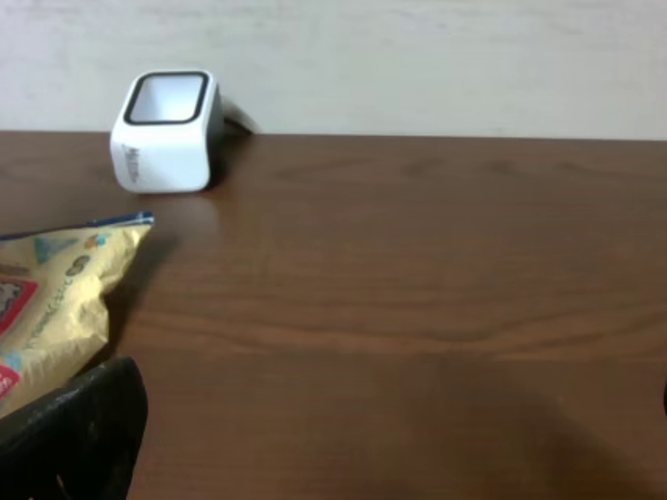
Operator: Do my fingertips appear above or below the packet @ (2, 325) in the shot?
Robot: below
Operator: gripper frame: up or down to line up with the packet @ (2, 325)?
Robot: down
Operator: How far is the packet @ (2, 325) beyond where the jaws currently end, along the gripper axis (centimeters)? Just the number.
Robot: 16.5
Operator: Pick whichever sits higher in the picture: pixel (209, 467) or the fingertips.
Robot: the fingertips
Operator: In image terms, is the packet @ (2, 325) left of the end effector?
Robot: yes
